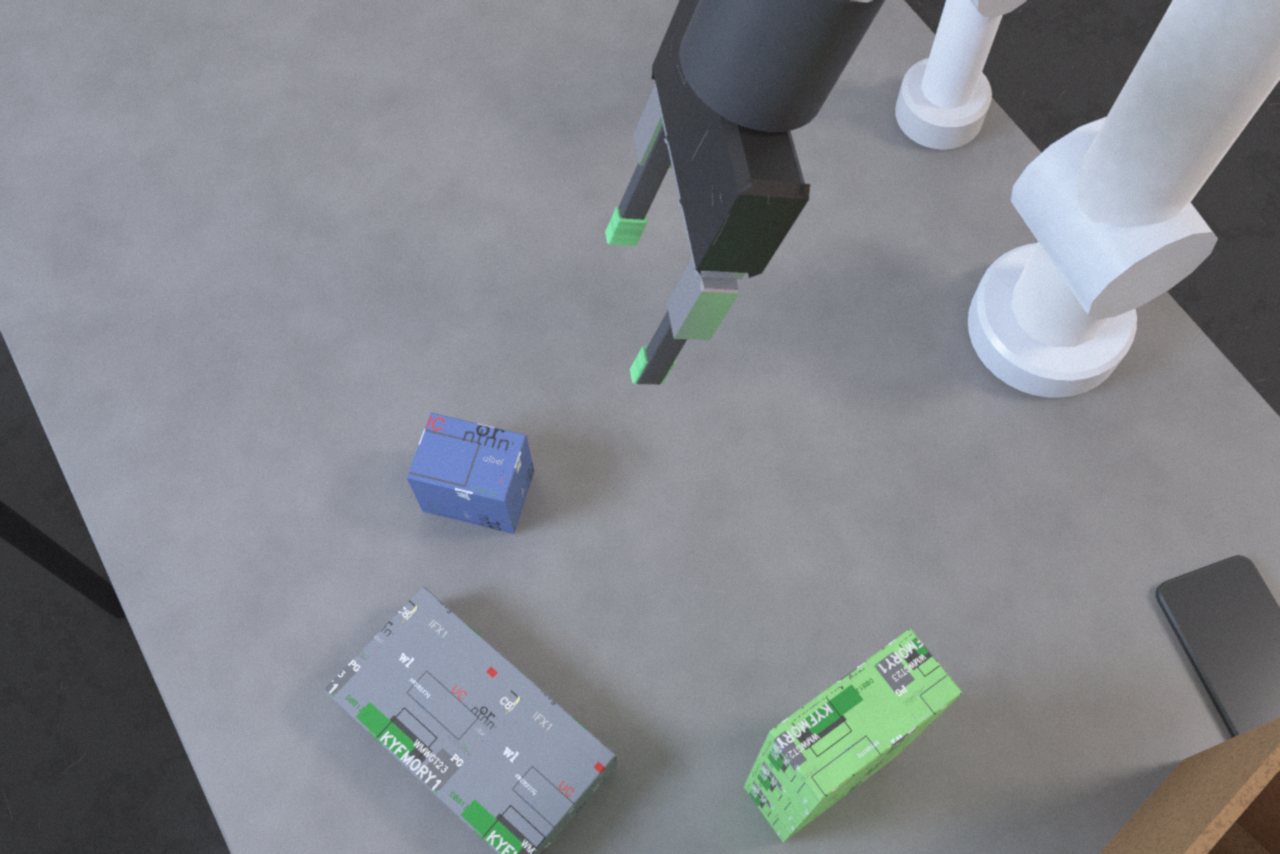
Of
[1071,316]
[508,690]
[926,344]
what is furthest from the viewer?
[926,344]

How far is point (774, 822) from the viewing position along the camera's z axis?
29.10 inches

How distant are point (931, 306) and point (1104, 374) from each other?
130 mm

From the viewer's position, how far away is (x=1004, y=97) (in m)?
1.81

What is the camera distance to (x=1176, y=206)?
706mm

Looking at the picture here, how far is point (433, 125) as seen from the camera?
0.98 meters

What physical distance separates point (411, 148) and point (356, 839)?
0.52 meters

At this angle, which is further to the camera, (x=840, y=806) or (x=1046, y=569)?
(x=1046, y=569)

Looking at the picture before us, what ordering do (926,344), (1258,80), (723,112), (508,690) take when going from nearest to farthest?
1. (723,112)
2. (1258,80)
3. (508,690)
4. (926,344)

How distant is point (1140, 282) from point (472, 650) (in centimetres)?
46.4

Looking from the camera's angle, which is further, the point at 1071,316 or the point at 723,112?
the point at 1071,316

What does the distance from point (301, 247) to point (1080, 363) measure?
0.57 meters

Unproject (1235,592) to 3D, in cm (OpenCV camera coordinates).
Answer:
(38.7, 10.8, 80.8)

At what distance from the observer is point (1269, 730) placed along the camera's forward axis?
0.65m

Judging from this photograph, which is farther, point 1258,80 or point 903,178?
point 903,178

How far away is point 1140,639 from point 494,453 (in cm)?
43.4

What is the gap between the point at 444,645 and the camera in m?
0.77

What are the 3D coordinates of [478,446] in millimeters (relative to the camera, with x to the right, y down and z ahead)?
(-103, 12, 795)

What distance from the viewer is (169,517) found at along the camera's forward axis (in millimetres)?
843

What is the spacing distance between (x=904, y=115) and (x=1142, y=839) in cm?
54.5

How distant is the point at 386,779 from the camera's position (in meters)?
0.77

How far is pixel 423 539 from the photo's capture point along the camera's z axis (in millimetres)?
835

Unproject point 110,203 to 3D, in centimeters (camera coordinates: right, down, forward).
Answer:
(-40.5, -17.1, 94.9)
